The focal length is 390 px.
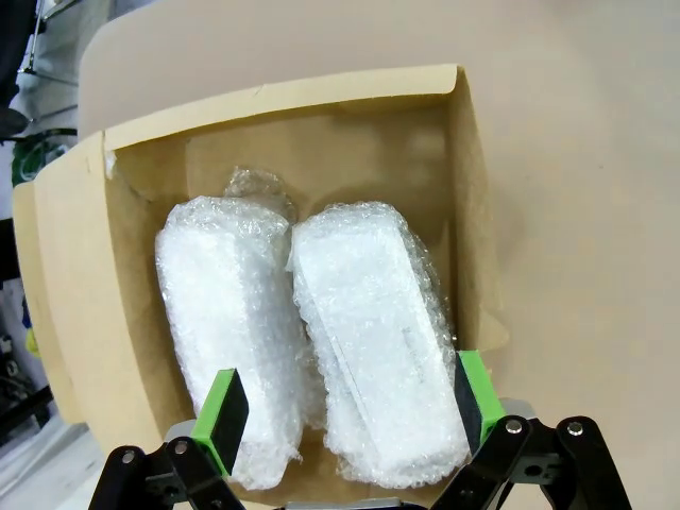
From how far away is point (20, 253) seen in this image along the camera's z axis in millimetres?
260

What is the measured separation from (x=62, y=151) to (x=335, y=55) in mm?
1417

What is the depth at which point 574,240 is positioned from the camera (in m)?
0.23

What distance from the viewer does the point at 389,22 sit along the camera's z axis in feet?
0.71

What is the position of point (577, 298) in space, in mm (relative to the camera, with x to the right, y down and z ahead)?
(161, 25, 232)

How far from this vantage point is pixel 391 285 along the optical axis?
0.17 metres

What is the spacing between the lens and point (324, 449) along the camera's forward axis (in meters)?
0.26

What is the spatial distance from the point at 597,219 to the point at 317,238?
0.618 ft

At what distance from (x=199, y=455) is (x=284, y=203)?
0.18m

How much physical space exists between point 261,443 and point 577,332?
0.22 meters

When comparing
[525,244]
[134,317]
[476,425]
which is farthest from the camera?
[525,244]

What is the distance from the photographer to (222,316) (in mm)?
185

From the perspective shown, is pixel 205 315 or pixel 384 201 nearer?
pixel 205 315

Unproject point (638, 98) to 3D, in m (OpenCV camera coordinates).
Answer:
(0.205, -0.113, 0.194)

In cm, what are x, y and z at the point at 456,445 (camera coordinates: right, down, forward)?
(6.0, 9.7, 18.2)

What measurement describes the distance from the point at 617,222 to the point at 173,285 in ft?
0.91

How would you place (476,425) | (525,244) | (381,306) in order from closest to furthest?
(476,425) < (381,306) < (525,244)

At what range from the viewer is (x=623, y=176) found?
209mm

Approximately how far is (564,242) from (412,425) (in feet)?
0.50

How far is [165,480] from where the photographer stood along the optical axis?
0.09 metres

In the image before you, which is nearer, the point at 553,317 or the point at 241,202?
the point at 241,202

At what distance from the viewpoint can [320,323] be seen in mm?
176

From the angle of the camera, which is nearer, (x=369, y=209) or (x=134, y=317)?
(x=369, y=209)
